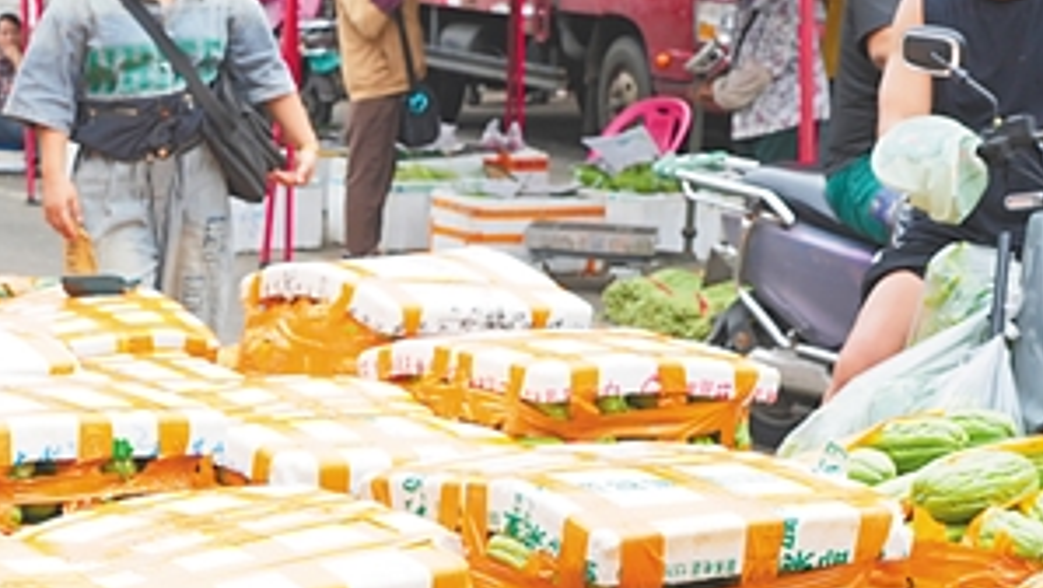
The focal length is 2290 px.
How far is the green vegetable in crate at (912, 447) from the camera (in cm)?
439.1
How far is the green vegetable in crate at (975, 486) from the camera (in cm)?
403.9
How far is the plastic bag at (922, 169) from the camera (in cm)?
499.6
